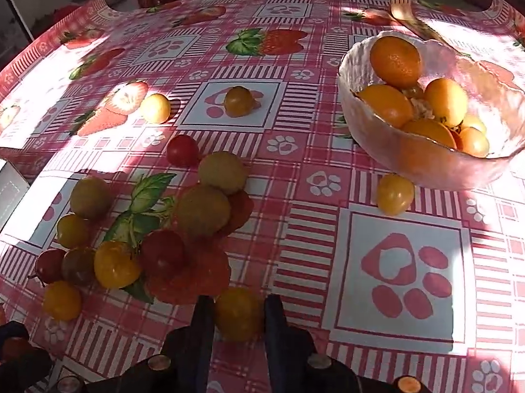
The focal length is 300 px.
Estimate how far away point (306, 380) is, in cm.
7.5
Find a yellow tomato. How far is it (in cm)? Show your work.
Pixel: (239, 312)
Edge pixels: (238, 286), (238, 342)
Apparent span = 342 − 286 = 56 px
True span ≈ 2.3 cm
Distance = focal length × true span ÷ apparent span = 300 × 2.3 ÷ 56 = 12.3 cm
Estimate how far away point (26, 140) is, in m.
0.273
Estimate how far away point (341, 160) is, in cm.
16.6
